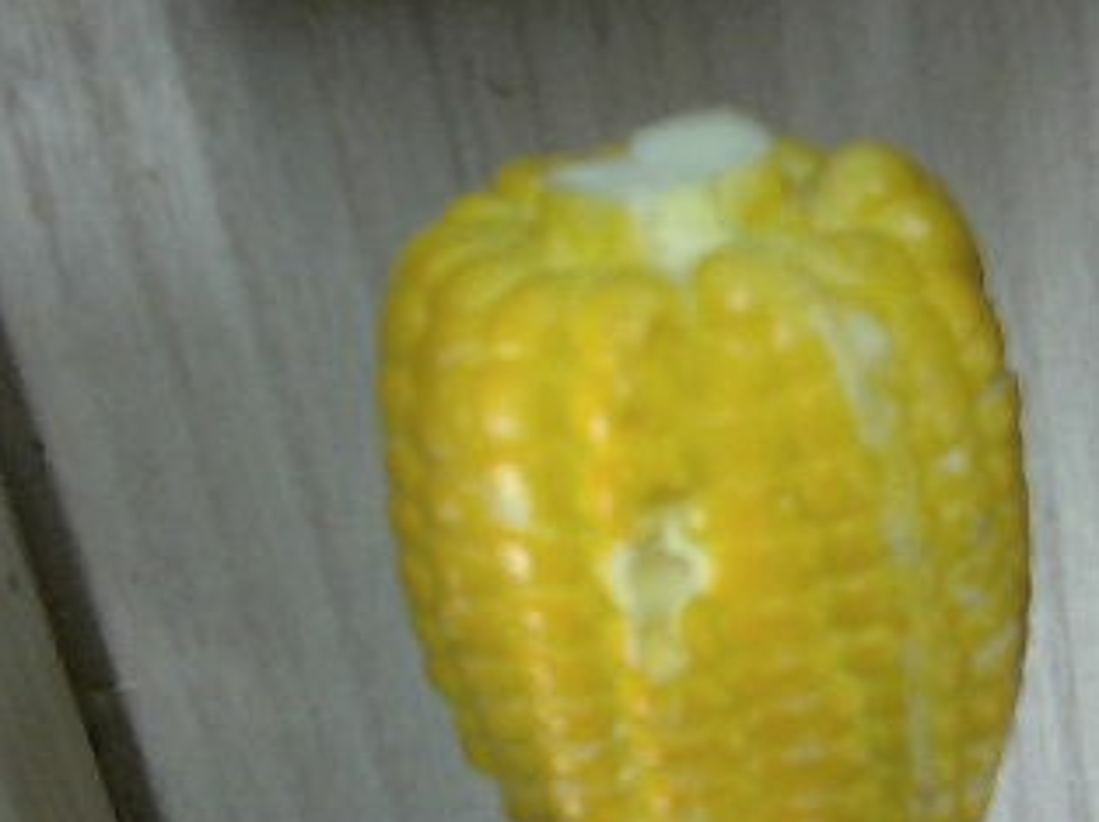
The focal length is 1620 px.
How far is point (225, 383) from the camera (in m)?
0.17
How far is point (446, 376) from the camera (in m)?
0.11
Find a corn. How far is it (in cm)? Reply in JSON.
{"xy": [701, 400], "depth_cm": 10.9}
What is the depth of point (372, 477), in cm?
17.6
